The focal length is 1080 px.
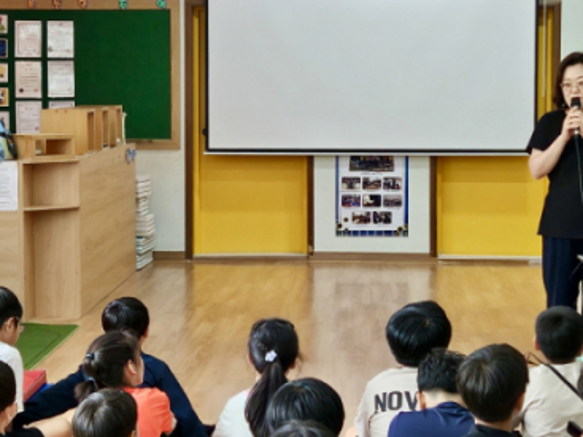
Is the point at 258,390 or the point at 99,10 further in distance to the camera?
the point at 99,10

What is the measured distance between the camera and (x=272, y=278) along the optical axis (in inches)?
316

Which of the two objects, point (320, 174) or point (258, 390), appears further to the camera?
point (320, 174)

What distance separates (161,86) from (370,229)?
2.07 metres

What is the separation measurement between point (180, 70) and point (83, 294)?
289 cm

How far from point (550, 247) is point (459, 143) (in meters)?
4.20

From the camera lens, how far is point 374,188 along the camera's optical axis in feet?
29.1

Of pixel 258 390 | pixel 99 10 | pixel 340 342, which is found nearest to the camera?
pixel 258 390

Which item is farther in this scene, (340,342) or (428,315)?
(340,342)

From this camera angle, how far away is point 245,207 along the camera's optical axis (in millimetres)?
8980

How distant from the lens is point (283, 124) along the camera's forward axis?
876 cm

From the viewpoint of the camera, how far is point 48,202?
637 cm

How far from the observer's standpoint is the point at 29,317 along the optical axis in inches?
249

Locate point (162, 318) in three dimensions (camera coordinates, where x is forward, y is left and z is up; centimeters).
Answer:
(653, 78, -61)

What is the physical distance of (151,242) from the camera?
8868mm

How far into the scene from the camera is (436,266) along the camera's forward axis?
867 centimetres

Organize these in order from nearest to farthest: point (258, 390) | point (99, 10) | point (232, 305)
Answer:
point (258, 390)
point (232, 305)
point (99, 10)

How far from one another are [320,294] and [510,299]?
127cm

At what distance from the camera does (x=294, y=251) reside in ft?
29.7

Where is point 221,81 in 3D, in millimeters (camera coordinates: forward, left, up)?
(8731, 562, 1095)

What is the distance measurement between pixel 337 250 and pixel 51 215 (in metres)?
3.18

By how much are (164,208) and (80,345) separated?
132 inches

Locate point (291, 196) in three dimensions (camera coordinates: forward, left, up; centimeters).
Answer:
(898, 0, 18)
